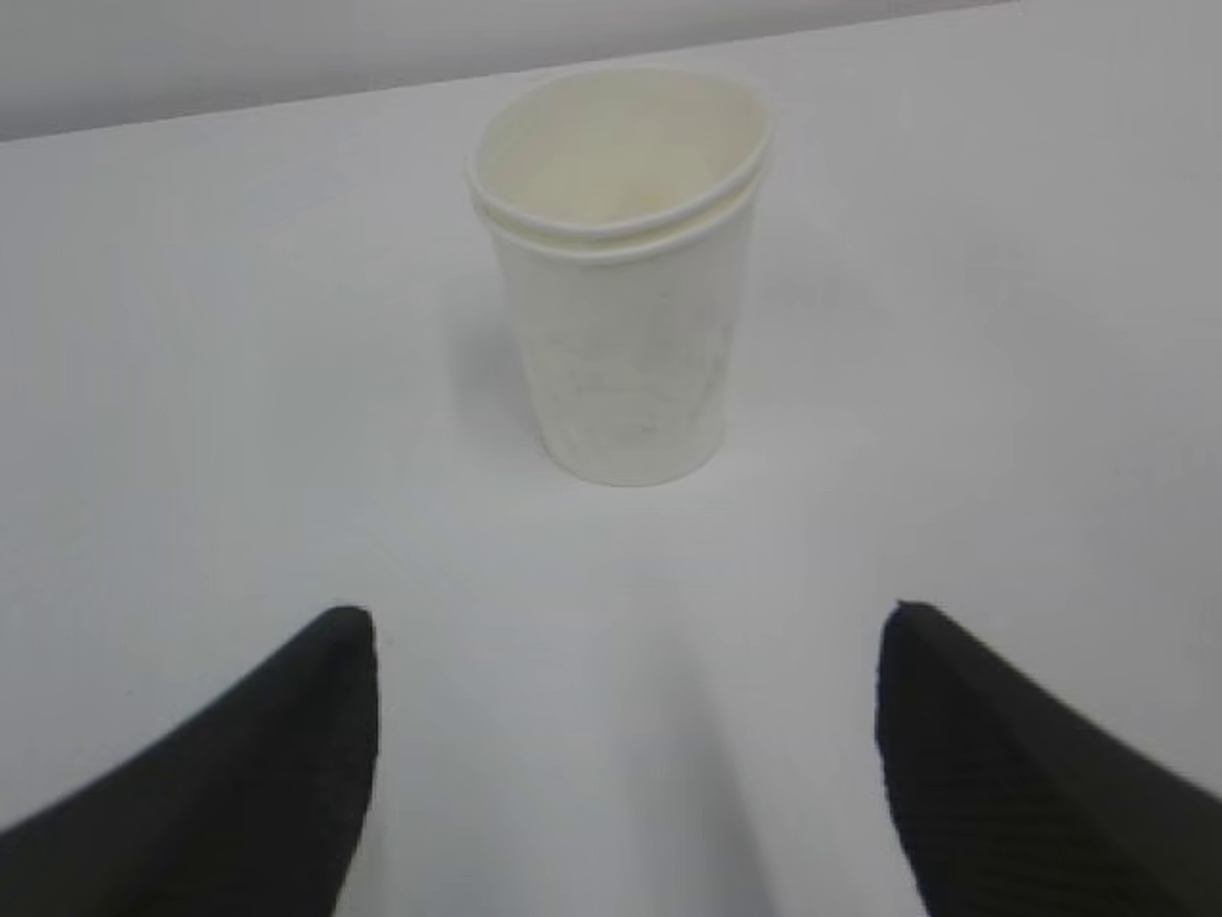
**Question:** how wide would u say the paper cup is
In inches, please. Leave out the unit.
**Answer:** 2.3

